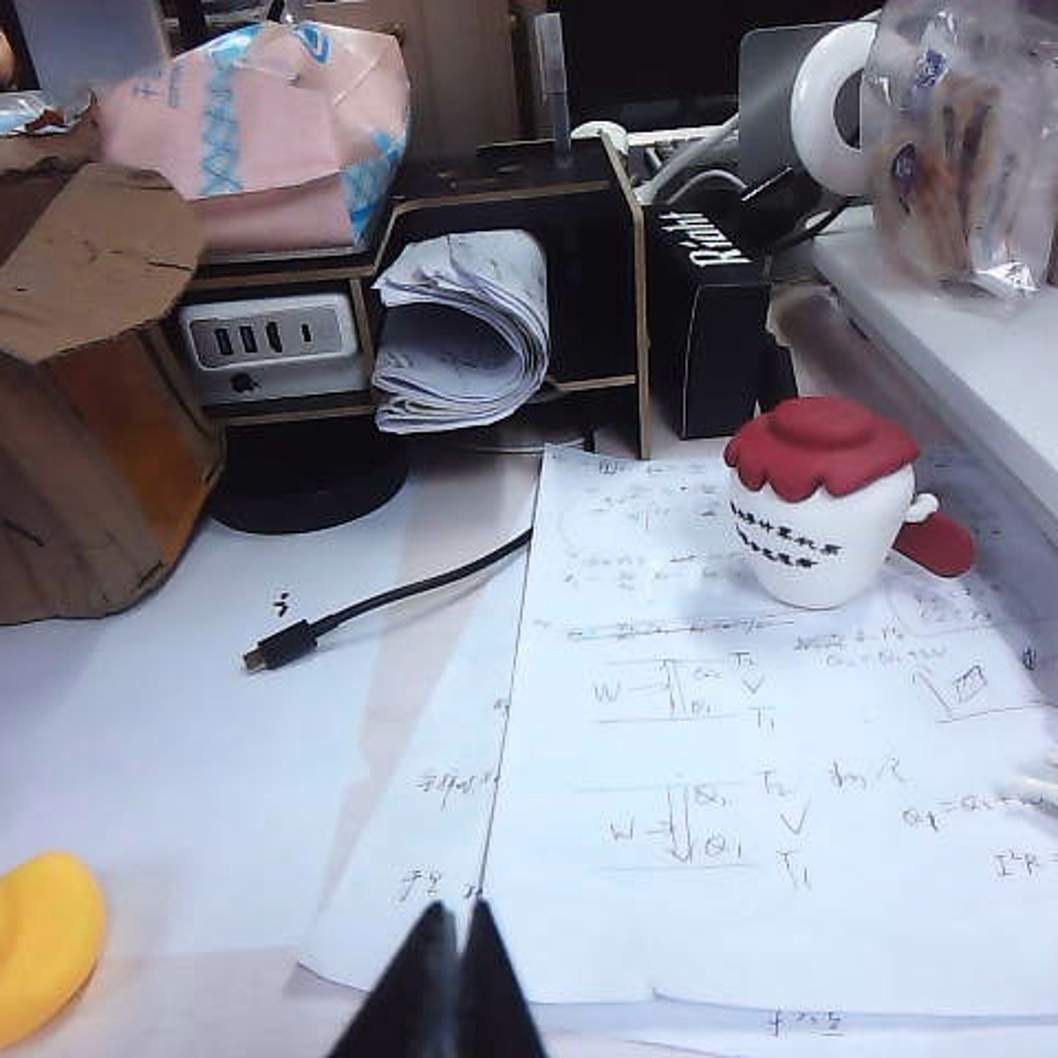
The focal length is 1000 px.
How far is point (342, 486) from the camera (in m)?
0.463
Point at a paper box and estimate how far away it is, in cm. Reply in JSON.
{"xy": [29, 450], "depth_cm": 35.6}
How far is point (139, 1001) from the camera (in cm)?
25.7
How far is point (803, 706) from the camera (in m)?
0.335
